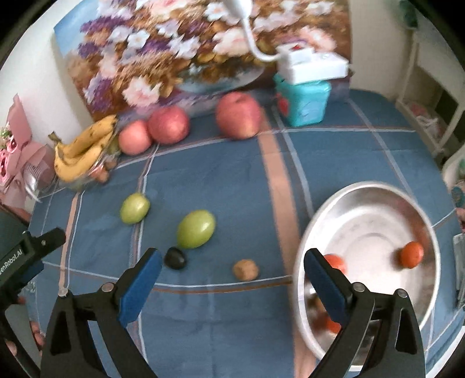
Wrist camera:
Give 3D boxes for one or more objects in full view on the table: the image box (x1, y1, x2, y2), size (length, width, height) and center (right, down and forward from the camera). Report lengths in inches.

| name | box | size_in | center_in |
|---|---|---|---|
| green fruit | [177, 210, 216, 249] | [2.0, 1.3, 1.2] | [-1.6, 2.0, 8.0] |
| black oval fruit | [164, 247, 187, 270] | [1.0, 1.0, 0.7] | [-2.7, 3.4, 7.7] |
| green fruit | [120, 193, 150, 224] | [2.0, 1.2, 1.2] | [-5.6, 1.2, 9.2] |

